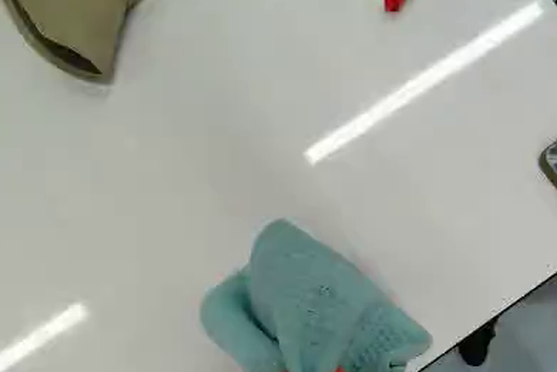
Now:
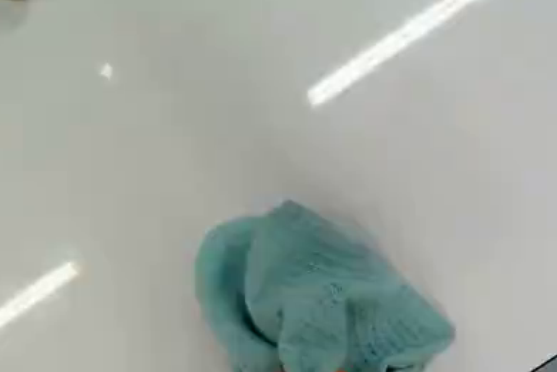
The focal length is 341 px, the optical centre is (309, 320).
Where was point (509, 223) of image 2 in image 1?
[443, 228]
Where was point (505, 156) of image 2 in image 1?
[436, 183]
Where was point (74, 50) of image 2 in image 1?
[143, 118]
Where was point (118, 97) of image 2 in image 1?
[172, 148]
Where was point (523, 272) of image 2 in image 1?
[456, 262]
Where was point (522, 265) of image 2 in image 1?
[454, 257]
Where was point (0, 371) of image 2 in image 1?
[71, 340]
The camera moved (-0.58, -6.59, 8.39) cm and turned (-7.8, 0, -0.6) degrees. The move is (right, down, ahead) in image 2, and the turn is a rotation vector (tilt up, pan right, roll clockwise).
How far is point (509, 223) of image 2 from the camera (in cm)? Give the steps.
Same point in image 1: (443, 228)
Lens distortion: small
With the camera's turn undone = (443, 228) rotated by (7.8, 0, 0.6) degrees = (451, 177)
Shift in x = 451 − 509 = -58 px
Pixels from centre = 451 − 309 = 142 px
Depth = (focal length × move right − pixels from centre × move ahead) ÷ shift = (341 × (-0.58) − 142 × 8.39) ÷ (-58) = (-197.78 − 1191.38) ÷ (-58) = -1389.16 ÷ (-58) = 24.0 cm
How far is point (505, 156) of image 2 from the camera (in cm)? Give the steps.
Same point in image 1: (436, 183)
Lens distortion: small
With the camera's turn undone = (436, 183) rotated by (7.8, 0, 0.6) degrees = (446, 127)
Shift in x = 446 − 505 = -59 px
Pixels from centre = 446 − 309 = 137 px
Depth = (focal length × move right − pixels from centre × move ahead) ÷ shift = (341 × (-0.58) − 137 × 8.39) ÷ (-59) = (-197.78 − 1149.43) ÷ (-59) = -1347.21 ÷ (-59) = 22.8 cm
